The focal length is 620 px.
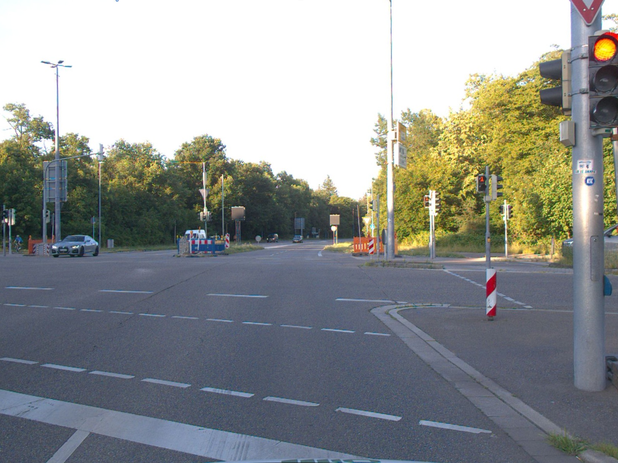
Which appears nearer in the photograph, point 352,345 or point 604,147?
point 604,147

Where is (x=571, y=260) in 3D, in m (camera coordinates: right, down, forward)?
(8.98, 0.96, 21.55)

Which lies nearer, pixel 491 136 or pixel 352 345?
pixel 352 345

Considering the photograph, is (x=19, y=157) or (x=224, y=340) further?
(x=19, y=157)

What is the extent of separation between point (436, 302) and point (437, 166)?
5235cm

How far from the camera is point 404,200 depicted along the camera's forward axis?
60.3 meters

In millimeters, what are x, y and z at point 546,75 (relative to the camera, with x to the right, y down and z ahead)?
(2479, -1557, 6542)

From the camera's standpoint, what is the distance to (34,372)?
21.7ft

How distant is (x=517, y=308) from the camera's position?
38.2ft

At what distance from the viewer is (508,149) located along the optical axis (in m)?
52.3

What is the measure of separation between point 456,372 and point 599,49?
134 inches

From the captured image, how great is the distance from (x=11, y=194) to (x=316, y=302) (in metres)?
60.7

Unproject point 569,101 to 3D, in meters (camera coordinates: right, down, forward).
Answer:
(2.61, -1.24, 6.28)

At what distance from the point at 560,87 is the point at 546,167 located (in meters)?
42.0

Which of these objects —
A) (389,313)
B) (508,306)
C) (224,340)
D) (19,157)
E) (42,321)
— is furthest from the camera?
(19,157)

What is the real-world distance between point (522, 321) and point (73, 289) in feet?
36.4

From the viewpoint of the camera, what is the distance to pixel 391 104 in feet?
112

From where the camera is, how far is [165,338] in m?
8.64

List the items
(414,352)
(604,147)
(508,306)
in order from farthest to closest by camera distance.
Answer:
(508,306)
(414,352)
(604,147)

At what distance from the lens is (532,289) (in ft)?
48.0

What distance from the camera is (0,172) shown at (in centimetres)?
6411

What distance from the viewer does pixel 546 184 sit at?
144ft

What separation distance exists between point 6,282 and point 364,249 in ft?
80.4
